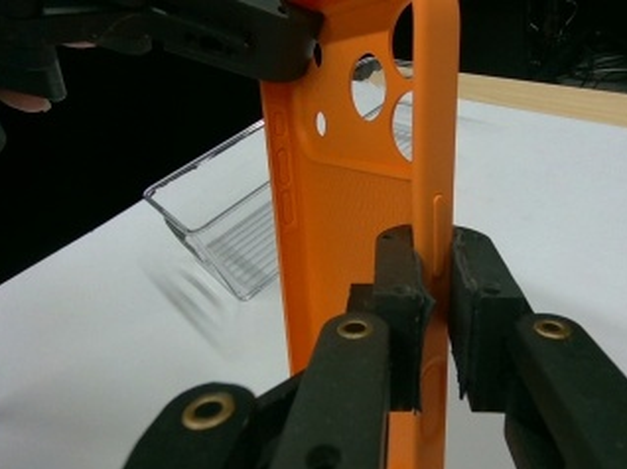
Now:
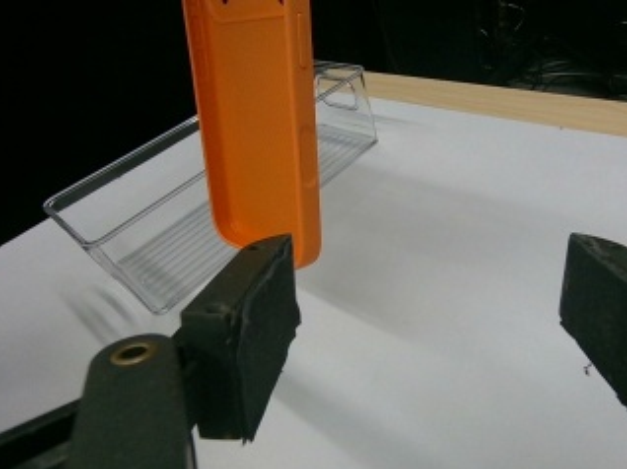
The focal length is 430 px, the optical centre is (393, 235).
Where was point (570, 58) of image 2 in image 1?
[624, 53]
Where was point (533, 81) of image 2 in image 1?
[583, 78]
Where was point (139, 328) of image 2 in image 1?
[228, 312]
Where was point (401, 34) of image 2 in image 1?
hidden
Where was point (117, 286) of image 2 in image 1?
[202, 272]
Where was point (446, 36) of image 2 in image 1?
[496, 31]
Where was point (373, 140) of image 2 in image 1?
hidden
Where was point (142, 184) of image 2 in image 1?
[218, 175]
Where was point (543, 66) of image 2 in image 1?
[594, 61]
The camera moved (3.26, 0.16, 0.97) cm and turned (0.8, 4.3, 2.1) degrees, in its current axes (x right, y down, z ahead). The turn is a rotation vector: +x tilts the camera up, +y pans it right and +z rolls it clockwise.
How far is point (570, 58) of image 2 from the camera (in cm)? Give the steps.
Same point in image 1: (624, 53)
Lens distortion: small
Corrected for the turn = (624, 53) rotated by (-0.8, -4.3, -2.1) degrees = (576, 59)
Disparity in x = 576 − 570 = 6 px, too small to triangulate
Depth ≈ 174.7 cm
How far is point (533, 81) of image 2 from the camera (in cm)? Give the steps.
Same point in image 1: (583, 78)
Lens distortion: small
Corrected for the turn = (583, 78) rotated by (-0.8, -4.3, -2.1) degrees = (539, 83)
Disparity in x = 539 − 533 = 6 px, too small to triangulate
Depth ≈ 175.5 cm
